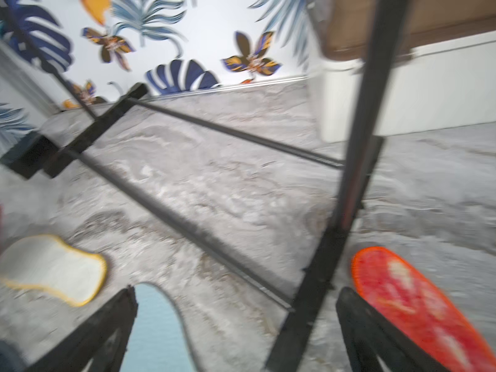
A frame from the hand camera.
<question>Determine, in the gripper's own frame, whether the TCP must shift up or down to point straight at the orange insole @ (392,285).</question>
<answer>down</answer>
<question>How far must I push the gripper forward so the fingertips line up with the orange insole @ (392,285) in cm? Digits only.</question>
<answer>8.4</answer>
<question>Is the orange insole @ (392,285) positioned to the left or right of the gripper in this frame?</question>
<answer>right</answer>
